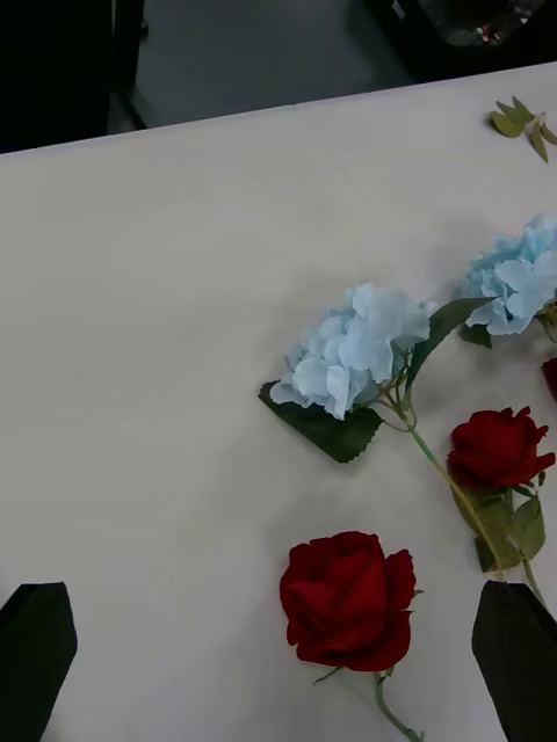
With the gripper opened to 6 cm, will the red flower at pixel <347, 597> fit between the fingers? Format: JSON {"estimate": false}
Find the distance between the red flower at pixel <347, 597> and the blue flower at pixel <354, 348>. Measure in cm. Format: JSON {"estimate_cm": 15.6}
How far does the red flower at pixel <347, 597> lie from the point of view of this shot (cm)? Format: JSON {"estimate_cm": 27.4}
